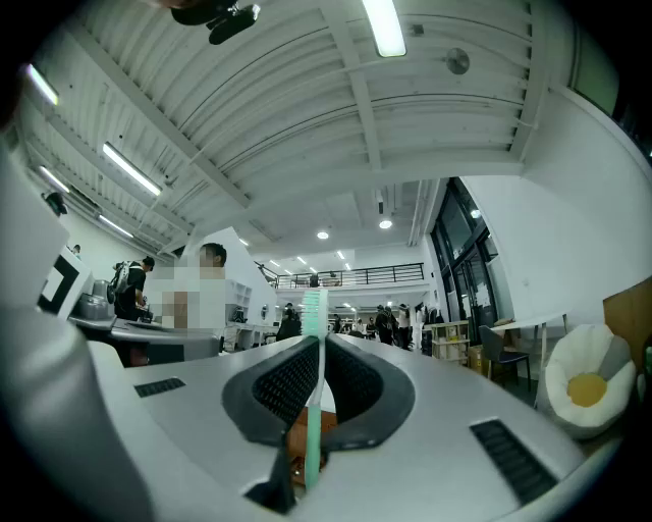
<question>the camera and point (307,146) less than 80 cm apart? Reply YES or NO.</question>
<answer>NO</answer>
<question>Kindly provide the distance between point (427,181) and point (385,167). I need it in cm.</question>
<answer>346.8 cm</answer>
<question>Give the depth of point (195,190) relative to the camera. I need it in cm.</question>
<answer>182.7 cm</answer>
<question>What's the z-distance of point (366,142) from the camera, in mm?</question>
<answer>1221 mm</answer>
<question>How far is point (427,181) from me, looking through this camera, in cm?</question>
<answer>367.6 cm</answer>
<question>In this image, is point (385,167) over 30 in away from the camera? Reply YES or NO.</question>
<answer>YES</answer>
